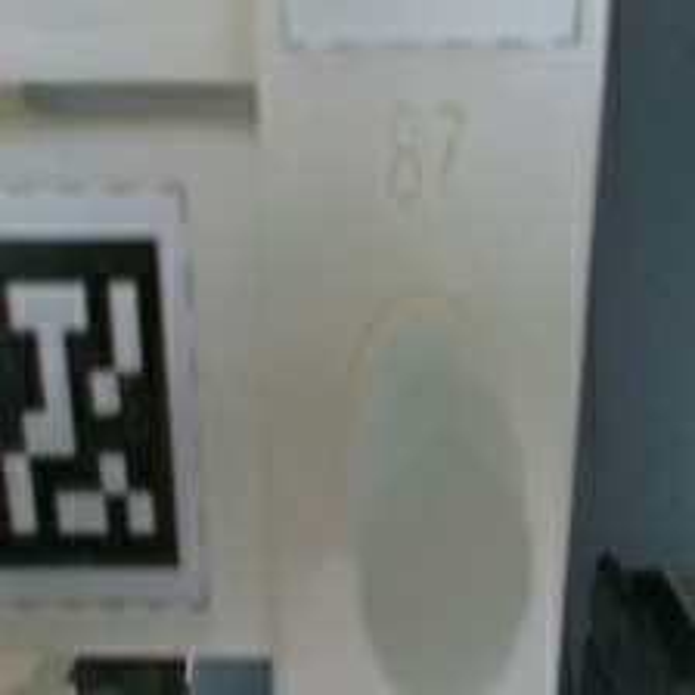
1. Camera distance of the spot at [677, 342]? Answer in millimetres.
152 mm.
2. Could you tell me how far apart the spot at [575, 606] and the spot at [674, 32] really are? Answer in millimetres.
105 mm.
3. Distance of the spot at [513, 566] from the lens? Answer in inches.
1.3 in.
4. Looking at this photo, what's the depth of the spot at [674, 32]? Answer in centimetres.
13.7 cm.
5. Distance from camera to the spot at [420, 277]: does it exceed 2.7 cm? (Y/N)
Y.
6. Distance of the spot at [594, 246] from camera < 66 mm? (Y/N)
N.
